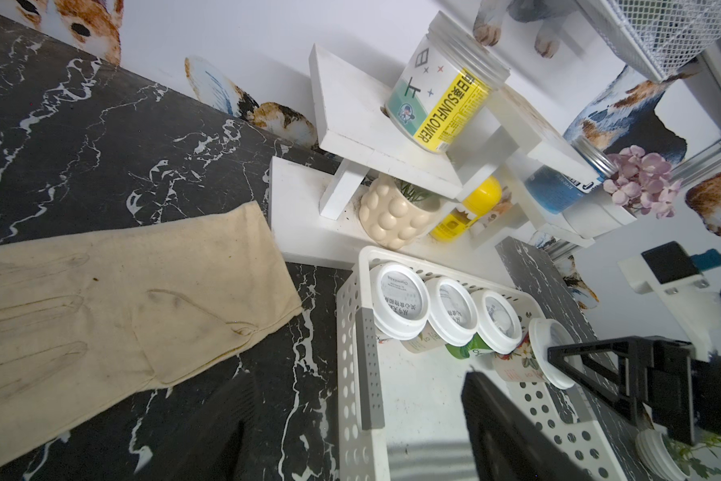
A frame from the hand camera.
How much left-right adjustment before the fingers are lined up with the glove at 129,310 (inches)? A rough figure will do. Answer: left 7
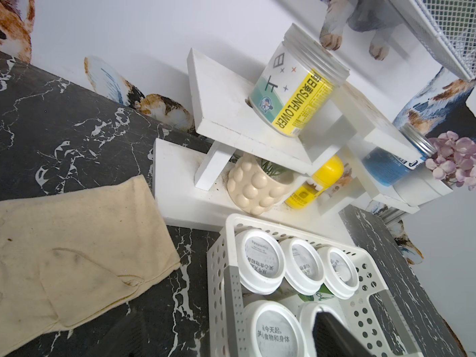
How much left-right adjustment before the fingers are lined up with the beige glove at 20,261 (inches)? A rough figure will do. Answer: left 7
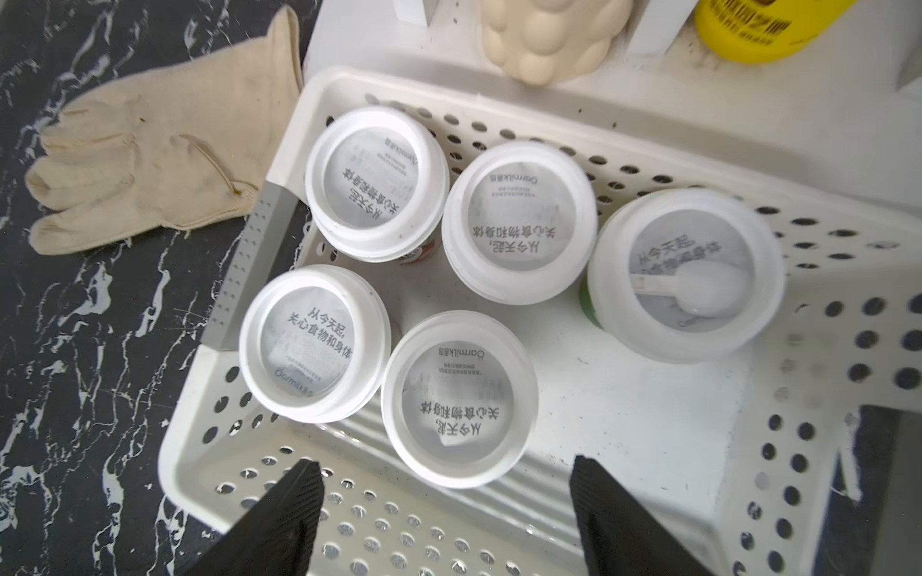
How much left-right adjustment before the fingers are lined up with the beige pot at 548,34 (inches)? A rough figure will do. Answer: right 2
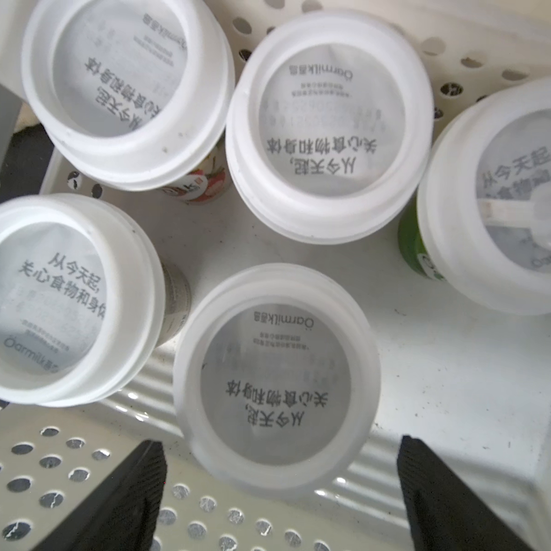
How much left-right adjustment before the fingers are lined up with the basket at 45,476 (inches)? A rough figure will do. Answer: left 4
